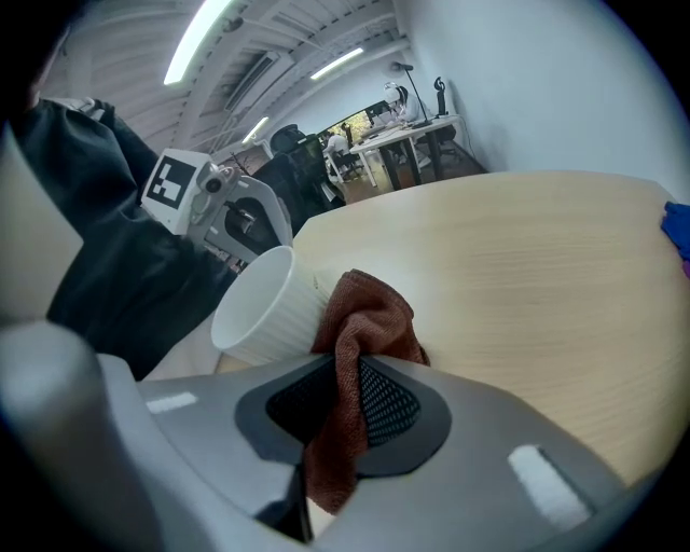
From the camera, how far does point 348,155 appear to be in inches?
127.50

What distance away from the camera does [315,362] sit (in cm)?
9.3

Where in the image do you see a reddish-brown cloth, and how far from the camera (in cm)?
(361,329), 10.8 cm

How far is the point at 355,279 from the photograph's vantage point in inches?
4.73

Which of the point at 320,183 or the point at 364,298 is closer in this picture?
the point at 364,298

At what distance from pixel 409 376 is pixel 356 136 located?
4.55m

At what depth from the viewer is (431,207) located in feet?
0.76

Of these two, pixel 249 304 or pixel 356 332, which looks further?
pixel 249 304

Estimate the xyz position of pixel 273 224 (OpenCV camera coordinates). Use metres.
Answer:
(-0.085, -0.056, 0.174)

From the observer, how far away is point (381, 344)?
0.11 meters

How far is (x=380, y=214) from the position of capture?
0.29 meters

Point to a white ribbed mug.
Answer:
[266,309]

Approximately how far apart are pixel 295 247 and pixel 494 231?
368 millimetres

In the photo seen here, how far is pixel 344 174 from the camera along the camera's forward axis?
11.742 feet

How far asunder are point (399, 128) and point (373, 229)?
5.075 ft

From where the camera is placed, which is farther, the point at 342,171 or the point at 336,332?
the point at 342,171

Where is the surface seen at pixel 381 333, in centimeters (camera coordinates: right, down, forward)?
(2.4, 4.3, 11.0)

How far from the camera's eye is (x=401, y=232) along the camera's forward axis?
0.743 feet

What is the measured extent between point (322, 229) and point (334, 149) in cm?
386.6
